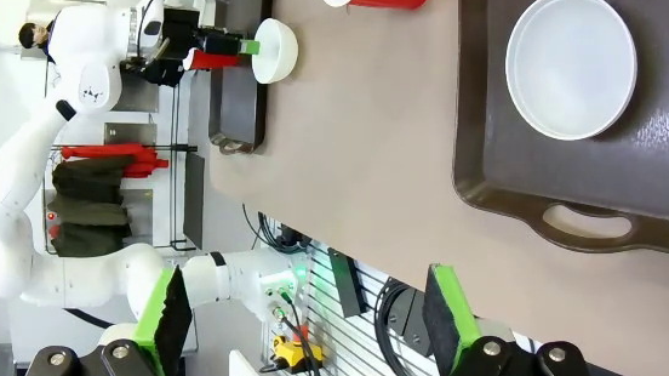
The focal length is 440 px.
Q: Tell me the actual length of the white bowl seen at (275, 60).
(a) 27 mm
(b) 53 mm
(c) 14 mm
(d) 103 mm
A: d
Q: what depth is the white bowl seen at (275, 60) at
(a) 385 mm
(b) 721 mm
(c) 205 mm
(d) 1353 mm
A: b
